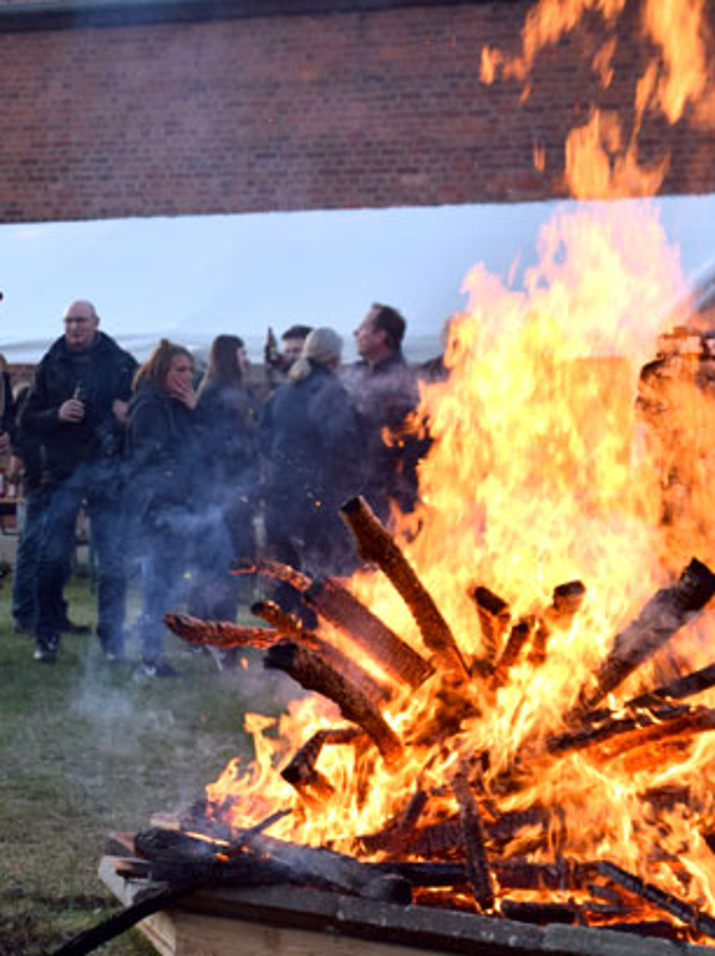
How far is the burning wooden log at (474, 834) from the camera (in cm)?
441.8
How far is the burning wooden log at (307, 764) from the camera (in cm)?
483.2
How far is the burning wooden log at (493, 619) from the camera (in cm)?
491.4
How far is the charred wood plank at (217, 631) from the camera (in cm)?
523.0
